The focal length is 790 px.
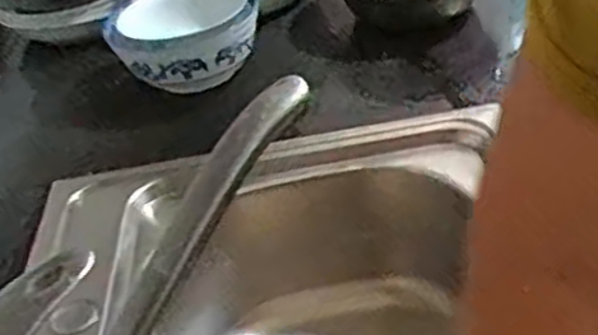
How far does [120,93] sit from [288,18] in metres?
0.223

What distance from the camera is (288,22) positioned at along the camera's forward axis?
0.958 metres

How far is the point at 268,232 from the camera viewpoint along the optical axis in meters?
0.705

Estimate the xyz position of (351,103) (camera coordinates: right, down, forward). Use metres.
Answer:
(0.051, -0.061, 0.763)

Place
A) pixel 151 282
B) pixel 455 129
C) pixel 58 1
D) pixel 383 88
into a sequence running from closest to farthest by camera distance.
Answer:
pixel 151 282
pixel 455 129
pixel 383 88
pixel 58 1

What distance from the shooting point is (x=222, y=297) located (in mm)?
726

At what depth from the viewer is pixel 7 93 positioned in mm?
945

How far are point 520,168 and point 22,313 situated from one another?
0.830 ft

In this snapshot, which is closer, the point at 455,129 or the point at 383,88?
the point at 455,129

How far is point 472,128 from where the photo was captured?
2.215 feet

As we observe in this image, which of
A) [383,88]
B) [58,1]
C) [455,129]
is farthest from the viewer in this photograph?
[58,1]

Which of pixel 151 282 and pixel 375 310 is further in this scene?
pixel 375 310

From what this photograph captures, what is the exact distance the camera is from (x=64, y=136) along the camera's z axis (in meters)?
0.993

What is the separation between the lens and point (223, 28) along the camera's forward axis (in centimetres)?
77.2

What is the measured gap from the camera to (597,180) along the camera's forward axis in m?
0.279

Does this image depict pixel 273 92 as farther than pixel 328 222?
No

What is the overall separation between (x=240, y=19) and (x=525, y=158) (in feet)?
1.799

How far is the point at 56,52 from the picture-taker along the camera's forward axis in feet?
3.146

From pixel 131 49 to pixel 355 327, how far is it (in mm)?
338

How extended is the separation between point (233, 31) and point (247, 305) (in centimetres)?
26.3

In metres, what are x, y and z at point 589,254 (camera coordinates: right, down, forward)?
(0.109, 0.033, 0.287)

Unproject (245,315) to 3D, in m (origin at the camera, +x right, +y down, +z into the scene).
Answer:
(-0.049, 0.136, 0.733)

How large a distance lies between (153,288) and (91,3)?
57.3 cm
